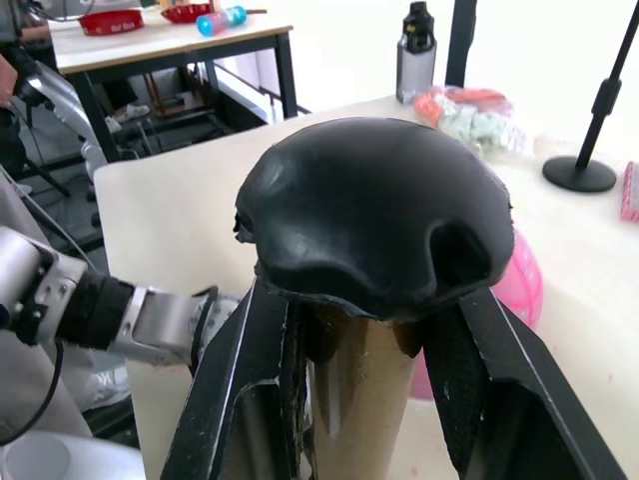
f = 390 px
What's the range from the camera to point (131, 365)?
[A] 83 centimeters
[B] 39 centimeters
B
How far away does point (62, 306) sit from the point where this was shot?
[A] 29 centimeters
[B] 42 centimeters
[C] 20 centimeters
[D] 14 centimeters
A
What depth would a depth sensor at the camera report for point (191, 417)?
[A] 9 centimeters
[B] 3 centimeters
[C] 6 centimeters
C
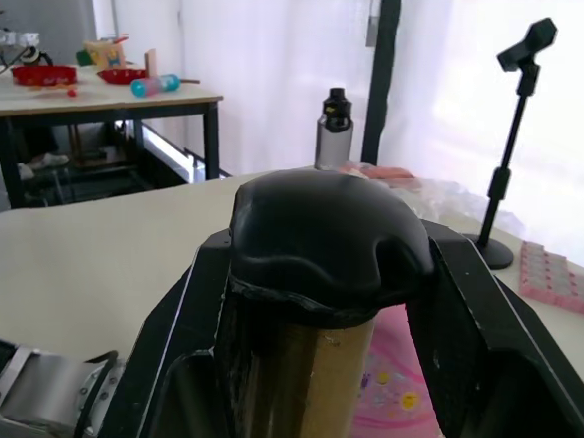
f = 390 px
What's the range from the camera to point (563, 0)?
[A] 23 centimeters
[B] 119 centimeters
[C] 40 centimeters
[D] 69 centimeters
D
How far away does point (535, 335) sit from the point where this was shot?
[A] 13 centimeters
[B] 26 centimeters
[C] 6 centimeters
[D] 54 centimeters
C
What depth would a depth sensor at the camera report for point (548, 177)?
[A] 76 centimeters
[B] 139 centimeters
A
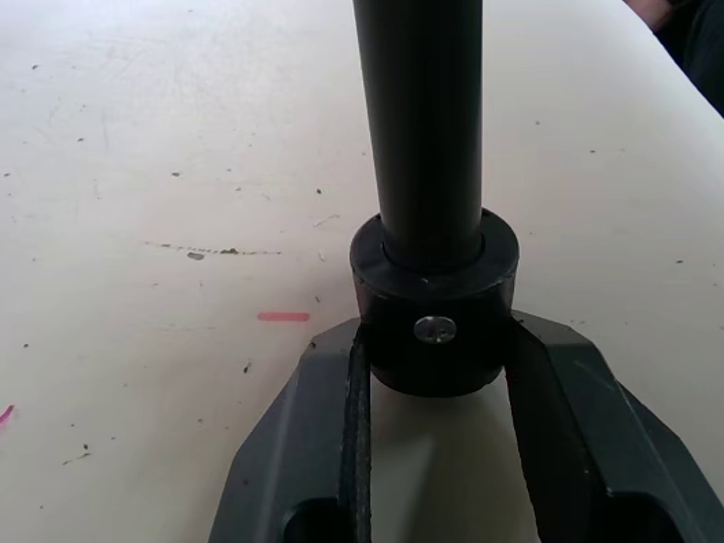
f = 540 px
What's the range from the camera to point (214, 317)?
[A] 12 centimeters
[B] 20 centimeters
A
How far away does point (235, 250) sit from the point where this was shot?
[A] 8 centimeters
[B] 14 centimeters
B
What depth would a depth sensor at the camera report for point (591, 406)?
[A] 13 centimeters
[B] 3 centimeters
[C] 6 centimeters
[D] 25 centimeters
C
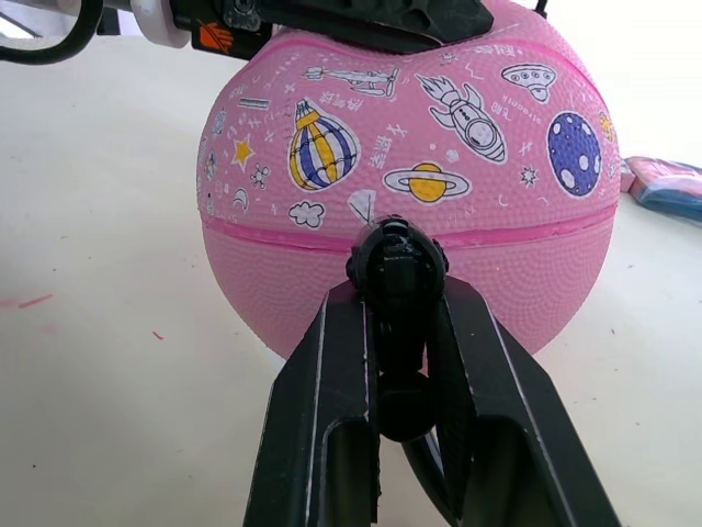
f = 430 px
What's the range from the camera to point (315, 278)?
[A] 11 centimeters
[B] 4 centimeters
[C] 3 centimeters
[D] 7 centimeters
A
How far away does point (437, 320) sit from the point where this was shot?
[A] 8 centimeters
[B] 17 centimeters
A
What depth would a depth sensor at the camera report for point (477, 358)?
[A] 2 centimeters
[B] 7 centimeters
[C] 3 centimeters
B
